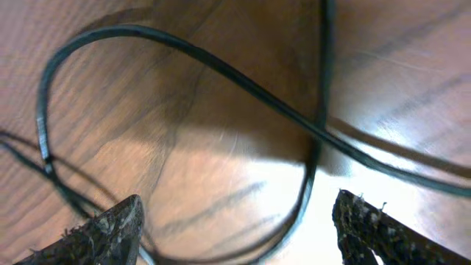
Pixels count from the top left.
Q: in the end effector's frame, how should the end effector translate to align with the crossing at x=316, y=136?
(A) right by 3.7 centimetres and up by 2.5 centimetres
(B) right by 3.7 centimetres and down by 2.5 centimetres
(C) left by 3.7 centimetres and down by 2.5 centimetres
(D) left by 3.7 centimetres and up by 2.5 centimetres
(A) right by 3.7 centimetres and up by 2.5 centimetres
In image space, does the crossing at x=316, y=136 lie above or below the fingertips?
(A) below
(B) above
(B) above
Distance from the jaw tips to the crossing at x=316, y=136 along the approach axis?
2.5 centimetres.
